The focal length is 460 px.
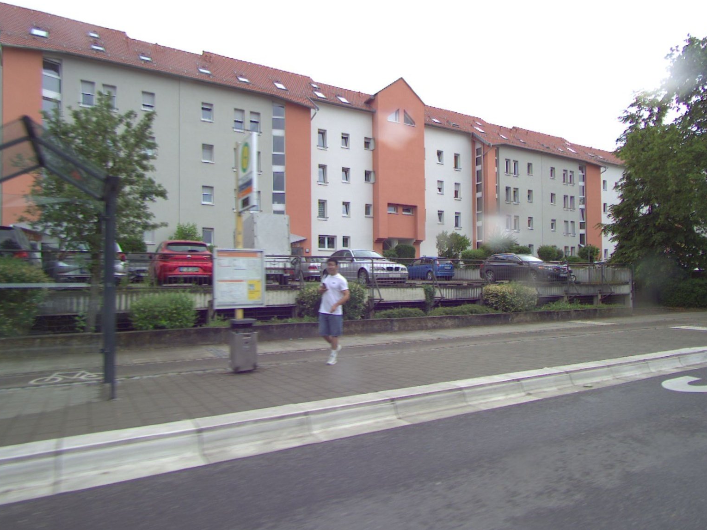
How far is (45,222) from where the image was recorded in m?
10.2

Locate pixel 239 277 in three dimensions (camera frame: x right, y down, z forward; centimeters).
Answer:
(-177, 19, 704)

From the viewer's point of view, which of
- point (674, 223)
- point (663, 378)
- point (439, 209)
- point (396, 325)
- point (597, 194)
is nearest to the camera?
point (663, 378)

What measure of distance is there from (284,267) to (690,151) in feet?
54.0

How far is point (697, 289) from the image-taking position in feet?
79.2

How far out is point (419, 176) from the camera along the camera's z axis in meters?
39.6

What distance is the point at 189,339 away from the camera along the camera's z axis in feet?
34.0

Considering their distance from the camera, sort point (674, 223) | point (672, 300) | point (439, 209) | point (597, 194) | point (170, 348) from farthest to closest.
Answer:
point (597, 194), point (439, 209), point (674, 223), point (672, 300), point (170, 348)

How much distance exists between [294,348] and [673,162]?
17.0 meters

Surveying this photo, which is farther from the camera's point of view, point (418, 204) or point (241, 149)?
point (418, 204)

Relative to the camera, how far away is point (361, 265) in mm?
15442

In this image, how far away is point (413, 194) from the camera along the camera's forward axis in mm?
39156

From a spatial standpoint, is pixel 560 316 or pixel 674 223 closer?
pixel 560 316

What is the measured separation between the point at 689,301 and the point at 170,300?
2621cm

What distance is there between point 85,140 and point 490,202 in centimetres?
3795

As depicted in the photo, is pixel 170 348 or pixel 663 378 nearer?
pixel 663 378

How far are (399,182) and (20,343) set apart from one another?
32.5 metres

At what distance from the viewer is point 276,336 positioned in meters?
11.2

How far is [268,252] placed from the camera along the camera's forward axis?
13.0m

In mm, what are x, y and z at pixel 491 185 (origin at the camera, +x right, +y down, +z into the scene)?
(12995, -7186, 43097)

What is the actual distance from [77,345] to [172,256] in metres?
3.91

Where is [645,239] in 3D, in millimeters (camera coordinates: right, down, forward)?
(16641, -1385, 26046)

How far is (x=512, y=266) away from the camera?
1818cm
